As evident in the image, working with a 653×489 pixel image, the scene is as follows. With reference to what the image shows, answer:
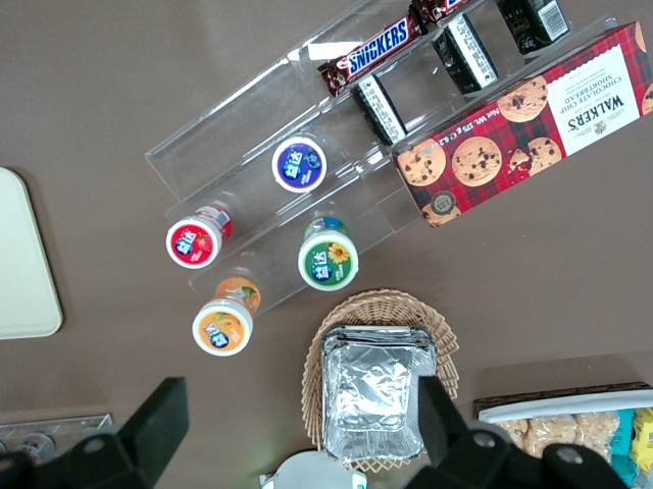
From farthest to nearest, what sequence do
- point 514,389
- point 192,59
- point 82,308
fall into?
point 514,389, point 82,308, point 192,59

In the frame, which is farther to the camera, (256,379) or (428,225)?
(256,379)

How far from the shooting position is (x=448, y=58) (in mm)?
397

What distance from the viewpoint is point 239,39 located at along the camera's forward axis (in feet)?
1.67

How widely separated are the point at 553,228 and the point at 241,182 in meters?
0.45

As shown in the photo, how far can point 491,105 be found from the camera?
14.43 inches

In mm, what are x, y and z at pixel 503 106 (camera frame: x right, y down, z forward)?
(153, -121, 365)

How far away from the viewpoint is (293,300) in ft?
2.03

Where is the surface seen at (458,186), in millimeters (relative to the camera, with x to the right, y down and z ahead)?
(121, -53, 389)

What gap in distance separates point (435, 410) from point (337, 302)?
0.50 m

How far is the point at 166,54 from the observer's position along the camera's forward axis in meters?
0.51

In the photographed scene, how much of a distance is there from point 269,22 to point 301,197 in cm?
22.0

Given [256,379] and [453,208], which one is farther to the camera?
[256,379]

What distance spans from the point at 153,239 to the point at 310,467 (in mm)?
458

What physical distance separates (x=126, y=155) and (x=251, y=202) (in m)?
0.18

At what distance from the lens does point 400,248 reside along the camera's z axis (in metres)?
0.60

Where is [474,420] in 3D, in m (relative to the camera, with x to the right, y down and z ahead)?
(0.247, 0.311, 0.706)

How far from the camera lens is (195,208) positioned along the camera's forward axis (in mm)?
550

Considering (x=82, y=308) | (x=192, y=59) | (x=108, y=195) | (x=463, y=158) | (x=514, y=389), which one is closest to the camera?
(x=463, y=158)

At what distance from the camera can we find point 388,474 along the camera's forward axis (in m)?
0.70

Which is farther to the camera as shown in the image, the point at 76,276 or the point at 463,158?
the point at 76,276

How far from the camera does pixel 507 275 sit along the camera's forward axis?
0.61m

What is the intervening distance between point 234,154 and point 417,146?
27.3 centimetres
